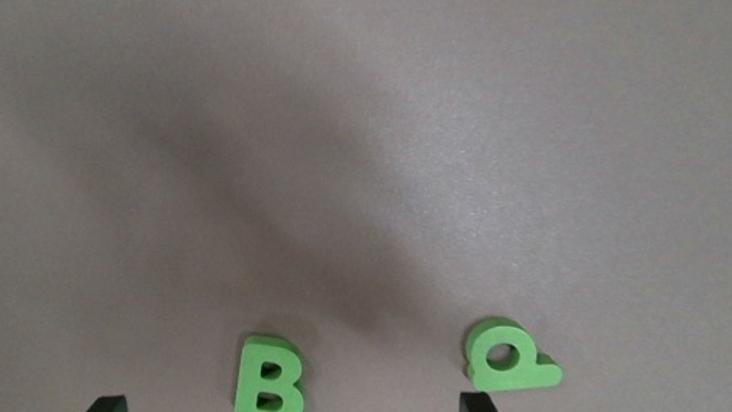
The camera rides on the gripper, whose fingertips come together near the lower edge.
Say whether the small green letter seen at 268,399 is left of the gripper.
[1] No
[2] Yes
2
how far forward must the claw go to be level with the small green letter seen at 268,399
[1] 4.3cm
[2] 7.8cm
1
